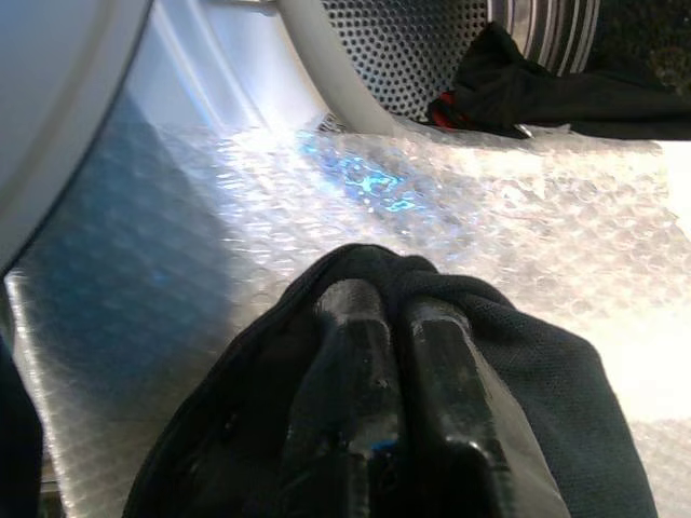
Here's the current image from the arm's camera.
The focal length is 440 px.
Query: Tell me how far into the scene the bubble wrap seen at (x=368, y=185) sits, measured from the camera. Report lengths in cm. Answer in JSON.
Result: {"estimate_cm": 16.6}
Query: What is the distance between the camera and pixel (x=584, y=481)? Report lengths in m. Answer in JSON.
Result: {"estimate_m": 0.098}
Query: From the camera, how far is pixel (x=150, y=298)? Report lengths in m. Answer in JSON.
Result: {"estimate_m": 0.164}
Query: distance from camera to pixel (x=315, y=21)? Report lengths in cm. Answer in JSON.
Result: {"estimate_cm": 16.3}
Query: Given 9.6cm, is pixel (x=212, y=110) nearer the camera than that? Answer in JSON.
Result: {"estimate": false}
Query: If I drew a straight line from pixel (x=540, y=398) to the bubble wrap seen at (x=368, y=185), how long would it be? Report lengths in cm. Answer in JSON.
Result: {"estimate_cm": 9.6}
